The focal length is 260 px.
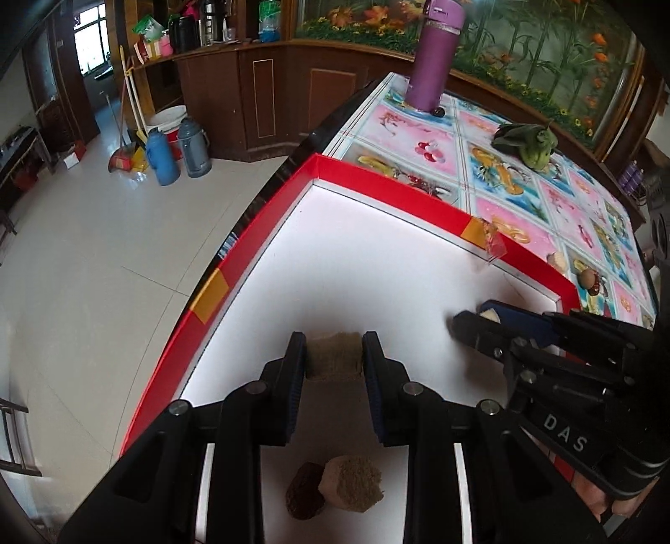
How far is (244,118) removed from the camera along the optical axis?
3.672 ft

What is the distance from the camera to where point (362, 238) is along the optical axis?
172 mm

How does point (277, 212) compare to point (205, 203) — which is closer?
point (277, 212)

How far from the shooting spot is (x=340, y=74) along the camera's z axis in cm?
93.8

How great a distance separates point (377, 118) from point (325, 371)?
0.309 m

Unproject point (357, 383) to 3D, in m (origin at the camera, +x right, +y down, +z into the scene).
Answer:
(0.013, 0.055, 0.123)

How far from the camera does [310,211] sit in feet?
0.581

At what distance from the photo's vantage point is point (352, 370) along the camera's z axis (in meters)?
0.112

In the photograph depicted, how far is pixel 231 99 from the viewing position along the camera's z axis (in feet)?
3.343

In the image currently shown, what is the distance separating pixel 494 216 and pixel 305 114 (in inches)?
50.76

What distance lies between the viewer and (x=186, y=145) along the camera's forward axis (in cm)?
109.9

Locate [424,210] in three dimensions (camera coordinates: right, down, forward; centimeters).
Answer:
(6.7, -4.8, 17.5)

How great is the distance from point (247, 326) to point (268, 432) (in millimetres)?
74

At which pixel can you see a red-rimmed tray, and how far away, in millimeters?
[376, 180], 173 millimeters

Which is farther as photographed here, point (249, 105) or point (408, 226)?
point (249, 105)

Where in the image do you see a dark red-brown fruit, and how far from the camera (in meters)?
(306, 491), 0.082 meters

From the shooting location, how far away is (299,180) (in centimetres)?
16.4

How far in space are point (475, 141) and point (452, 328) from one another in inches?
12.96
